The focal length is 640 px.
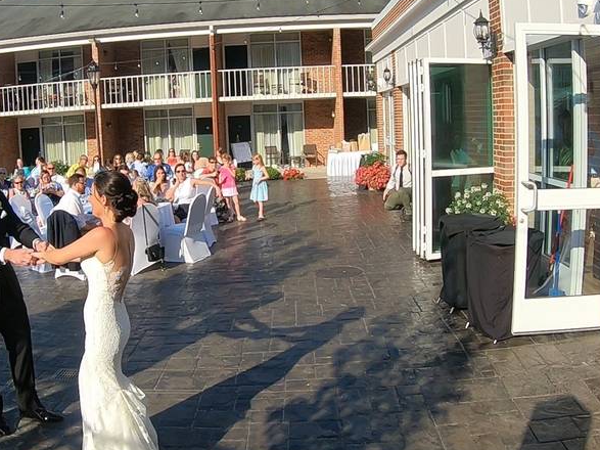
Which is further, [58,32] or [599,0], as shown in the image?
[58,32]

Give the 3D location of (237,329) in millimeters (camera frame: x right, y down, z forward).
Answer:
(-589, 995, 6228)

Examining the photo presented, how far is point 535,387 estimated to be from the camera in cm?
454

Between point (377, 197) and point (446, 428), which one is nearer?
point (446, 428)

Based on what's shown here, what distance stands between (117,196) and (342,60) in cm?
2321

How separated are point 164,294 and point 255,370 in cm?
286

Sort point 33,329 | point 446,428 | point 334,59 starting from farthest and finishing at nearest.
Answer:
point 334,59 → point 33,329 → point 446,428

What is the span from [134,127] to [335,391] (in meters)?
24.0

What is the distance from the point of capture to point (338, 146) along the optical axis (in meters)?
24.1

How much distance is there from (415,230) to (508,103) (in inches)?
84.2

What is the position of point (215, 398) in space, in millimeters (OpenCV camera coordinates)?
(-601, 1233, 4693)

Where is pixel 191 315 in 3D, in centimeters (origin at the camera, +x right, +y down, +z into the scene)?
(-111, 93, 678)

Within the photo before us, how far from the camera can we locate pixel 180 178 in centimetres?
1165

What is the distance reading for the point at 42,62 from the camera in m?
27.6

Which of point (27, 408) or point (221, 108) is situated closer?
point (27, 408)

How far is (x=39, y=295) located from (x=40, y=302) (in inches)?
15.3

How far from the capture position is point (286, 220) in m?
13.0

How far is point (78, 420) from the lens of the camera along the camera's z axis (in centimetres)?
452

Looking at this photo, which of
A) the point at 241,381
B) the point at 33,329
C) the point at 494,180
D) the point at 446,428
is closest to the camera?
the point at 446,428

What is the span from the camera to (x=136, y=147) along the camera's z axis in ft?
89.4

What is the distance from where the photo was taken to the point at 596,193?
5205mm

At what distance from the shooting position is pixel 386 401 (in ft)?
14.7

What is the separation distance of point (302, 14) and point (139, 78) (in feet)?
22.5
